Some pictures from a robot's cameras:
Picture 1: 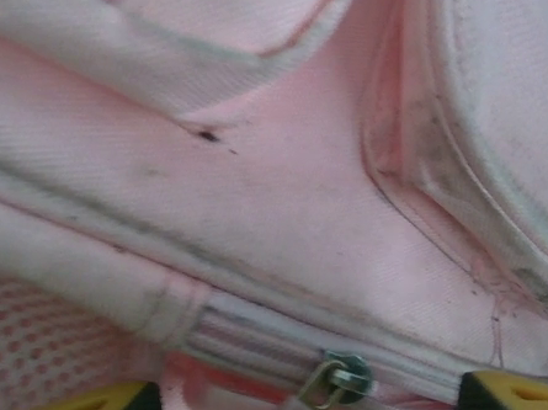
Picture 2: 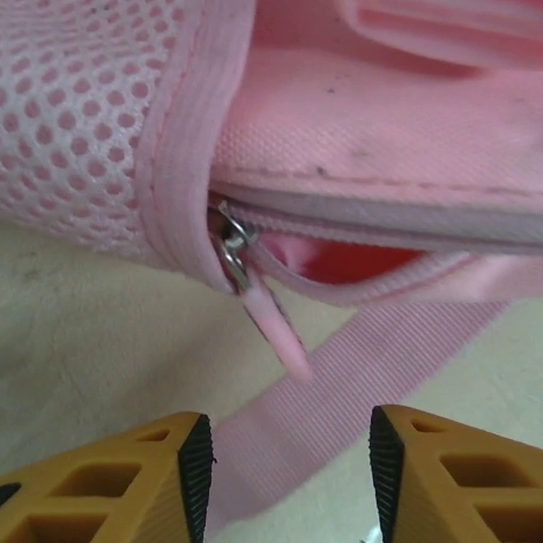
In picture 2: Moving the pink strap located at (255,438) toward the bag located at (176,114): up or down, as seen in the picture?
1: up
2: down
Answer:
1
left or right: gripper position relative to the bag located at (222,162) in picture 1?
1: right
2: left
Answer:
1
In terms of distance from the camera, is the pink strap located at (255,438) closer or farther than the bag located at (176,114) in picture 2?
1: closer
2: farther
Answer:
2
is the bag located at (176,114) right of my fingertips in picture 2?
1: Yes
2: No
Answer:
2
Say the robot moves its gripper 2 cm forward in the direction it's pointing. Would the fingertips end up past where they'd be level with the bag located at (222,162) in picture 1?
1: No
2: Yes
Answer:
2
